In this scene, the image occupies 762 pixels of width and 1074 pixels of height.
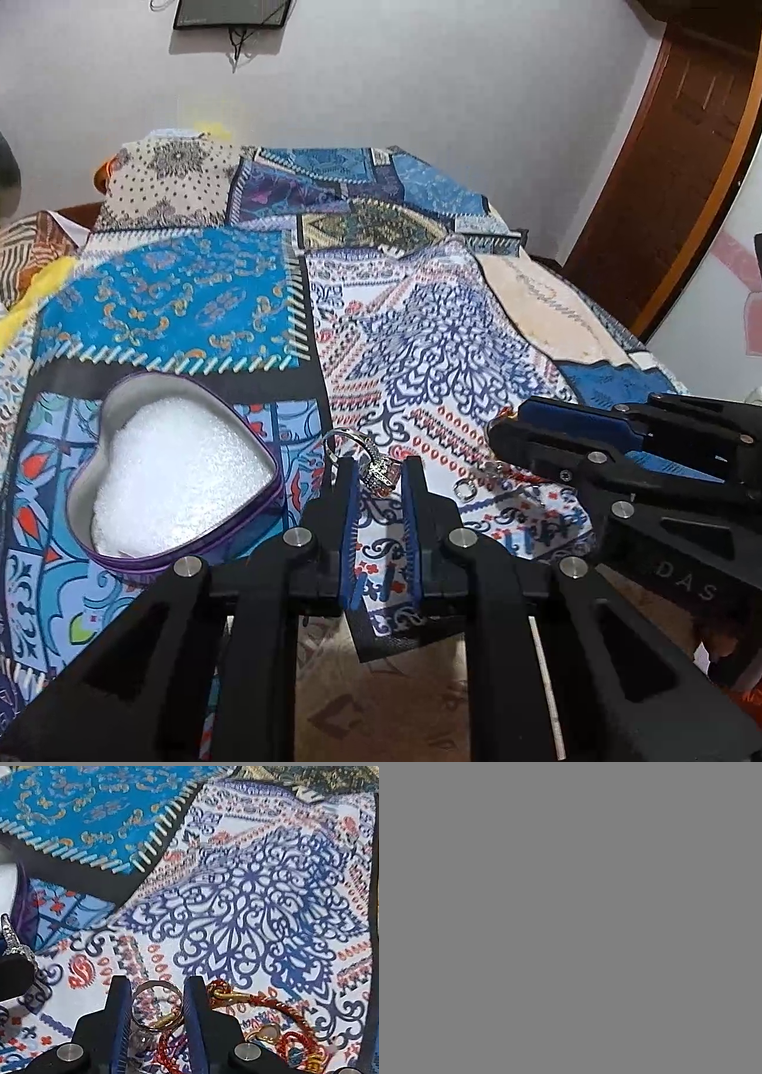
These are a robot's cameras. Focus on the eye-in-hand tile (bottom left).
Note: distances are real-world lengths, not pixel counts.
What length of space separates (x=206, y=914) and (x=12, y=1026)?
105 mm

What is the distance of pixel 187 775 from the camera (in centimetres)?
34.5

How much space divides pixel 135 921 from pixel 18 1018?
73mm

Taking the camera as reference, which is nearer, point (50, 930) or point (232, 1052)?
point (232, 1052)

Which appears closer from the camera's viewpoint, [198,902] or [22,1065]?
[22,1065]

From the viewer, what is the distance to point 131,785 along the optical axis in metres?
0.307

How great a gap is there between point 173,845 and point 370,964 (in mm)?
174

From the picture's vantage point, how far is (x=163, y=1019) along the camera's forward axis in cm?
13.8

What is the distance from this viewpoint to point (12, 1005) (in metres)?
0.136

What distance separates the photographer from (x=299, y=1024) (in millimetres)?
135

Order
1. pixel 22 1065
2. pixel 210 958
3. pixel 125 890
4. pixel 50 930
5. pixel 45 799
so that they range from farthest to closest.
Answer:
1. pixel 45 799
2. pixel 125 890
3. pixel 50 930
4. pixel 210 958
5. pixel 22 1065

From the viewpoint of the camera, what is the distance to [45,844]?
26.9 cm

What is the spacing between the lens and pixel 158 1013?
5.53 inches

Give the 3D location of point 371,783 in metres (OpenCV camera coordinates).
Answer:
(0.246, -0.174, 0.376)

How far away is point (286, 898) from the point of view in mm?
172

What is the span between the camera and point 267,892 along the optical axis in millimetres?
173

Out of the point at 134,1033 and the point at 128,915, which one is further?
the point at 128,915

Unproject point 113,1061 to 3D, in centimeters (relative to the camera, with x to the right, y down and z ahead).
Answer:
(-1.8, 3.5, 7.7)

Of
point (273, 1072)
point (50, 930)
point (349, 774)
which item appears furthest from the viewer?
point (349, 774)

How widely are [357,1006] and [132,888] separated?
0.165 metres

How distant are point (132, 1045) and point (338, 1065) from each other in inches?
3.38

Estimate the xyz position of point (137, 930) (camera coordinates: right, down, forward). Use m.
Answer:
(-0.025, 0.005, 0.162)

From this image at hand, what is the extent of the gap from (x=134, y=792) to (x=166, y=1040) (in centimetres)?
24.1
